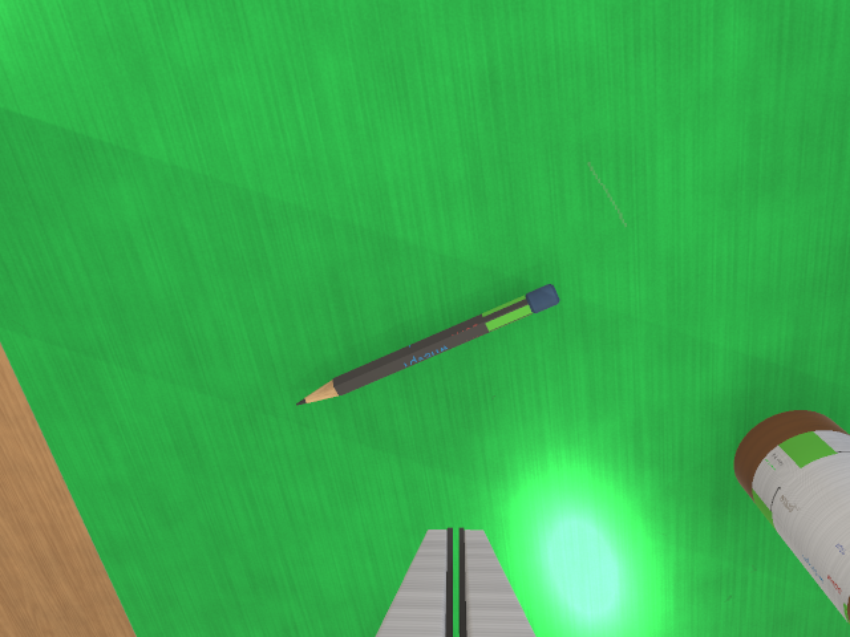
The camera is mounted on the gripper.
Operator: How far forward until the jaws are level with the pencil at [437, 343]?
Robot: Still 10.5cm.
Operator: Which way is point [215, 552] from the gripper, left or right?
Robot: Left.
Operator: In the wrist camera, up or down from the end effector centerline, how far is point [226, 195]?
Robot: Should be 5.0cm up.
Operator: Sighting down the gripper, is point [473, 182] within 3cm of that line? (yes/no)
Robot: No
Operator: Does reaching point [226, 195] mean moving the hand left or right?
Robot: Left for point [226, 195].
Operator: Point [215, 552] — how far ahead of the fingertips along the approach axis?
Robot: About 10.9cm.
